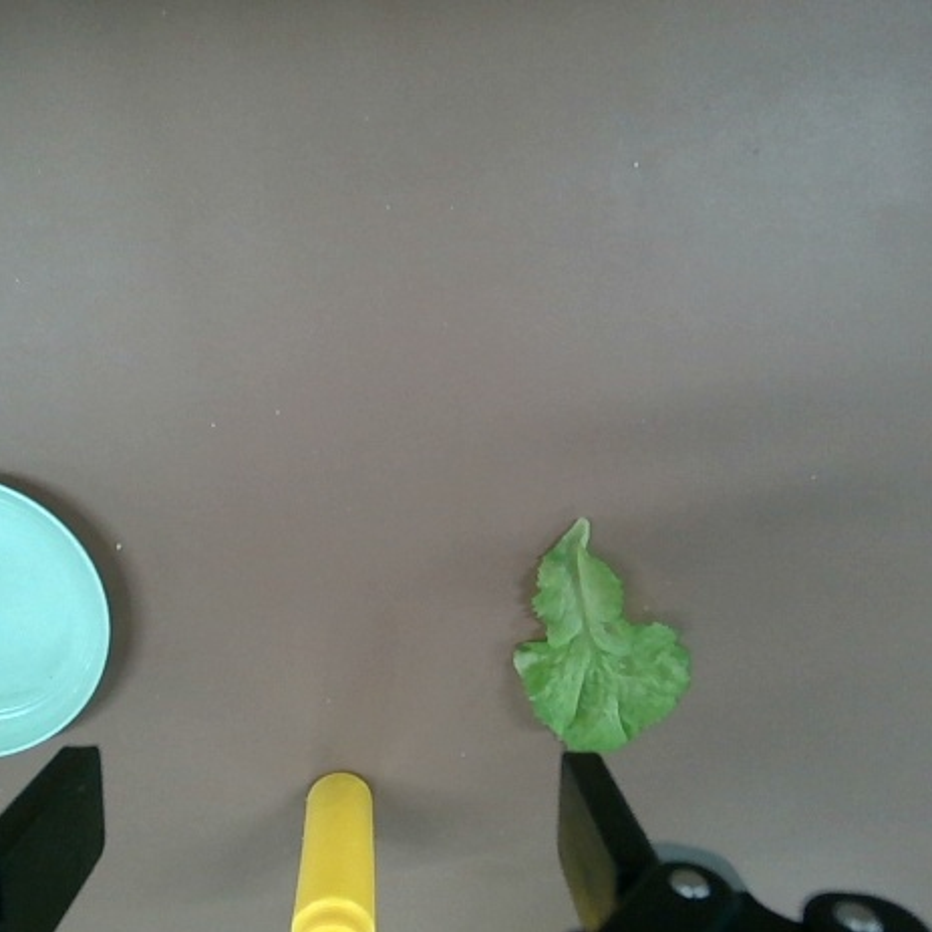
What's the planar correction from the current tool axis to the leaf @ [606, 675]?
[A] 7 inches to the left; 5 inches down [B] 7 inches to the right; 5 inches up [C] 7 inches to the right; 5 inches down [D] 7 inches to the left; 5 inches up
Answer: [C]
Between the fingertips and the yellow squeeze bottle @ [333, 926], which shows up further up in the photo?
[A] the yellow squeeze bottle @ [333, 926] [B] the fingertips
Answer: [B]
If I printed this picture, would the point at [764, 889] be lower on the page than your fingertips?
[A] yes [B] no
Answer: [A]
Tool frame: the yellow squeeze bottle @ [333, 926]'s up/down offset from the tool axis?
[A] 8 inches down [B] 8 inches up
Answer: [A]
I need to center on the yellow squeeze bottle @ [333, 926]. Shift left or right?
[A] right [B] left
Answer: [B]
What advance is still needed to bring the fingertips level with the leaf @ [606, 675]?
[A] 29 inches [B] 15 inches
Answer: [B]
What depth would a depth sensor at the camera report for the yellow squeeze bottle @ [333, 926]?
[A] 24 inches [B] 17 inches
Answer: [B]
